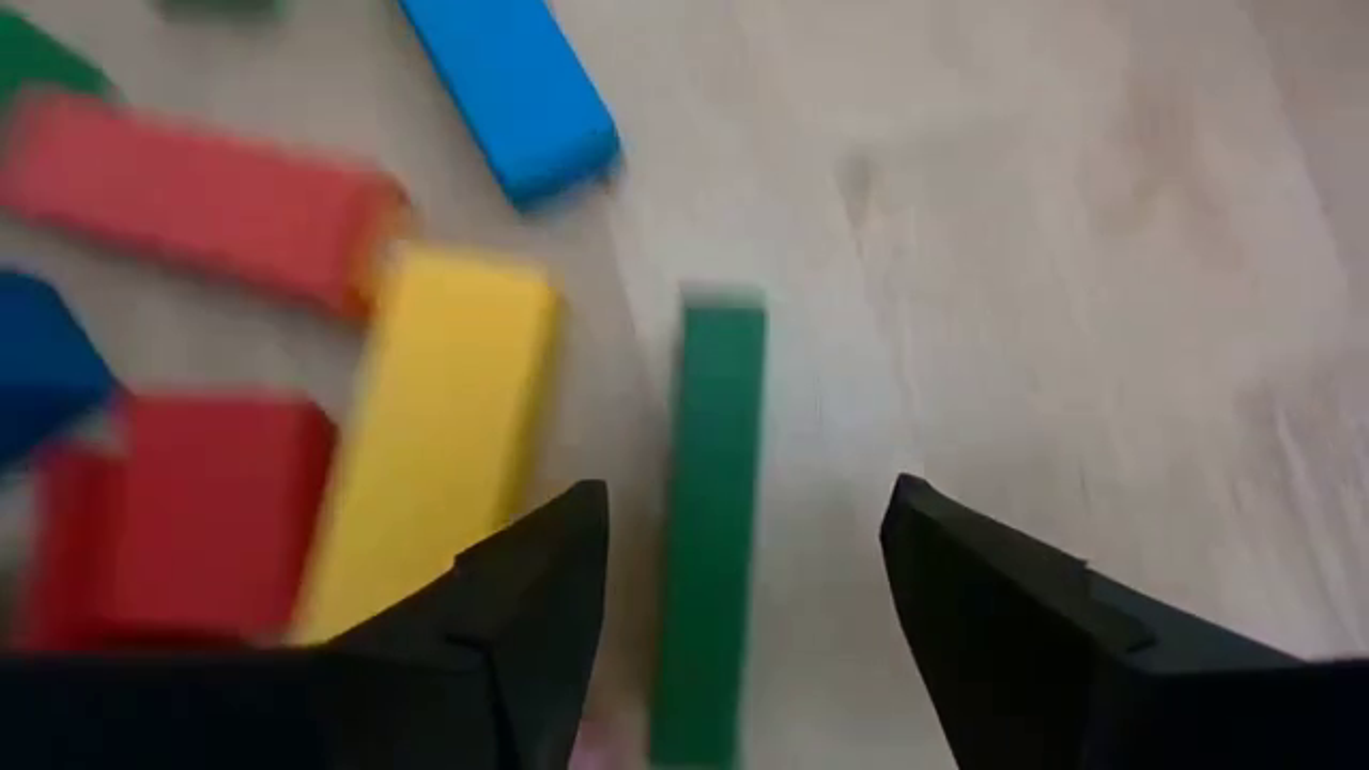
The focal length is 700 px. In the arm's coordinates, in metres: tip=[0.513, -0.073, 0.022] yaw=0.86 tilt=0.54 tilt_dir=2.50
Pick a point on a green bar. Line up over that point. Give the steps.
Green bar: at (713, 514)
Spot straight below the gripper: (748, 506)
Offset right in the image ≈ -0.007 m
Offset up in the image ≈ -0.002 m
Image right, in the arm's axes = (cos(yaw), sin(yaw)) = (cos(0.86), sin(0.86)) = (0.652, 0.758)
Image up, in the arm's axes = (-sin(yaw), cos(yaw)) = (-0.758, 0.652)
Move = offset right · image right + offset up · image up = -0.007 · (0.652, 0.758) + (-0.002) · (-0.758, 0.652) = (-0.003, -0.007) m
Goal = tip + move = (0.513, -0.073) + (-0.003, -0.007) = (0.510, -0.080) m
Distance to move = √((-0.003)² + (-0.007)²) = 0.008 m
Lined up already (within 0.02 m)? 0.008 < 0.02, so yes
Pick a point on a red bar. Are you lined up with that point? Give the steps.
Red bar: at (193, 204)
Spot straight below the gripper: (748, 506)
Offset right in the image ≈ -0.098 m
Offset up in the image ≈ 0.051 m
Image right, in the arm's axes = (cos(yaw), sin(yaw)) = (cos(0.86), sin(0.86)) = (0.652, 0.758)
Image up, in the arm's axes = (-sin(yaw), cos(yaw)) = (-0.758, 0.652)
Move = offset right · image right + offset up · image up = -0.098 · (0.652, 0.758) + 0.051 · (-0.758, 0.652) = (-0.103, -0.041) m
Goal = tip + move = (0.513, -0.073) + (-0.103, -0.041) = (0.410, -0.114) m
Distance to move = √((-0.103)² + (-0.041)²) = 0.111 m
Lined up (within 0.02 m)? 0.111 ≥ 0.02, so no
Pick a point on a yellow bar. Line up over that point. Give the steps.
Yellow bar: at (439, 428)
Spot straight below the gripper: (748, 506)
Offset right in the image ≈ -0.054 m
Offset up in the image ≈ 0.013 m
Image right, in the arm's axes = (cos(yaw), sin(yaw)) = (cos(0.86), sin(0.86)) = (0.652, 0.758)
Image up, in the arm's axes = (-sin(yaw), cos(yaw)) = (-0.758, 0.652)
Move = offset right · image right + offset up · image up = -0.054 · (0.652, 0.758) + 0.013 · (-0.758, 0.652) = (-0.045, -0.032) m
Goal = tip + move = (0.513, -0.073) + (-0.045, -0.032) = (0.468, -0.105) m
Distance to move = √((-0.045)² + (-0.032)²) = 0.055 m
Lined up already (within 0.02 m)? 0.055 ≥ 0.02, so no
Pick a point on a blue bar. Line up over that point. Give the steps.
Blue bar: at (514, 97)
Spot straight below the gripper: (748, 506)
Offset right in the image ≈ -0.043 m
Offset up in the image ≈ 0.075 m
Image right, in the arm's axes = (cos(yaw), sin(yaw)) = (cos(0.86), sin(0.86)) = (0.652, 0.758)
Image up, in the arm's axes = (-sin(yaw), cos(yaw)) = (-0.758, 0.652)
Move = offset right · image right + offset up · image up = -0.043 · (0.652, 0.758) + 0.075 · (-0.758, 0.652) = (-0.085, 0.016) m
Goal = tip + move = (0.513, -0.073) + (-0.085, 0.016) = (0.428, -0.057) m
Distance to move = √((-0.085)² + 0.016²) = 0.086 m
Lined up already (within 0.02 m)? 0.086 ≥ 0.02, so no
